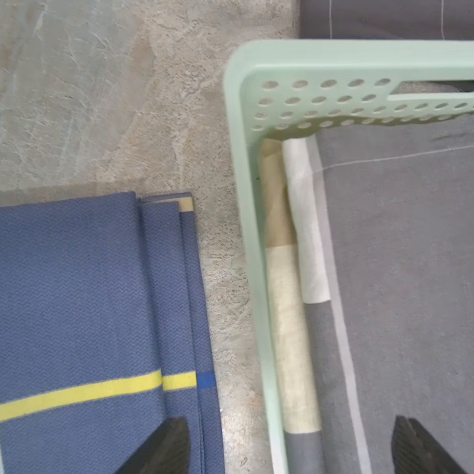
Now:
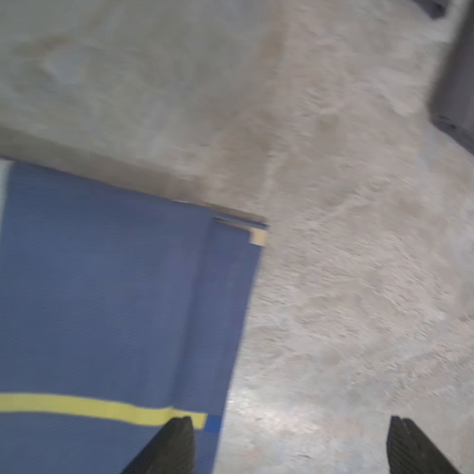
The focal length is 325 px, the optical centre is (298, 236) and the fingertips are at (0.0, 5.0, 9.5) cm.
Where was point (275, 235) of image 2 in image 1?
[203, 200]
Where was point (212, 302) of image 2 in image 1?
[164, 270]
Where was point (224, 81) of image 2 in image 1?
[114, 93]
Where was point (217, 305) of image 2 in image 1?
[171, 271]
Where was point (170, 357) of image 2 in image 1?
[142, 326]
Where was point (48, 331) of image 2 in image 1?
[36, 336]
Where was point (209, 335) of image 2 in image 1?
[172, 300]
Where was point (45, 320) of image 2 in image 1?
[31, 327]
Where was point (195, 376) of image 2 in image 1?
[172, 339]
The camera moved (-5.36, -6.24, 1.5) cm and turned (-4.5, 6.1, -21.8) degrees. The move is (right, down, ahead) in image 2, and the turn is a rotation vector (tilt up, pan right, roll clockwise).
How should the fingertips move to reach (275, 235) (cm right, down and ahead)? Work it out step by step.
In image 1: (203, 200)
Lens distortion: small
Without the rotation = (203, 200) rotated by (4.5, -6.1, 21.8) degrees = (190, 131)
Parallax in y = 131 - 235 = -104 px
Pixels from centre = 131 - 236 = -105 px
Depth = (focal length · move down - pixels from centre · move ahead) / parallax = (325 · (-6.24) - (-105) · 1.5) / (-104) = (-2028 - (-157.5)) / (-104) = -1870.5 / (-104) = 18.0 cm
Right of the camera = (x - centre x) · depth / focal length = (275 - 298) · 18.0 / 325 = -1.3 cm
Down from the camera = (y - centre y) · depth / focal length = (235 - 236) · 18.0 / 325 = -0.1 cm
From the fingertips = (right, down, depth) - fingertips = (-1.3, -0.1, 18.0) - (0.0, 5.0, 9.5) = (-1.3, -5.1, 8.5) cm
Between the fingers? no
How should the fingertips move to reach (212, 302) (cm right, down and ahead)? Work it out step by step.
In image 1: (164, 270)
Lens distortion: small
Without the rotation = (164, 270) rotated by (4.5, -6.1, 21.8) degrees = (124, 184)
Parallax in y = 184 - 302 = -118 px
Pixels from centre = 184 - 236 = -52 px
Depth = (focal length · move down - pixels from centre · move ahead) / parallax = (325 · (-6.24) - (-52) · 1.5) / (-118) = (-2028 - (-78)) / (-118) = -1950 / (-118) = 16.5 cm
Right of the camera ≈ -4.4 cm
Down from the camera ≈ 3.1 cm
From the fingertips = (right, down, depth) - fingertips = (-4.4, 3.1, 16.5) - (0.0, 5.0, 9.5) = (-4.4, -1.9, 7.0) cm
Between the fingers? no
